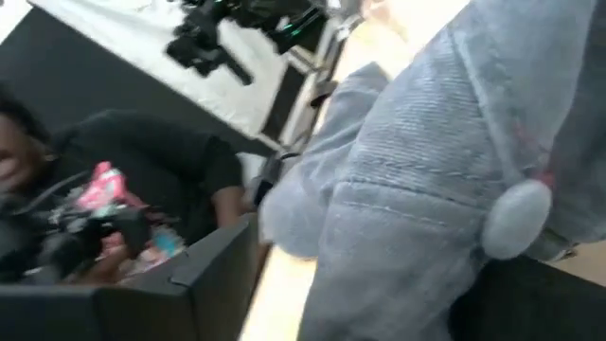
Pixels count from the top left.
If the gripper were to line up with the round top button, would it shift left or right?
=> right
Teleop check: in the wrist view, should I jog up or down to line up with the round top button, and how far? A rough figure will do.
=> 25 mm up
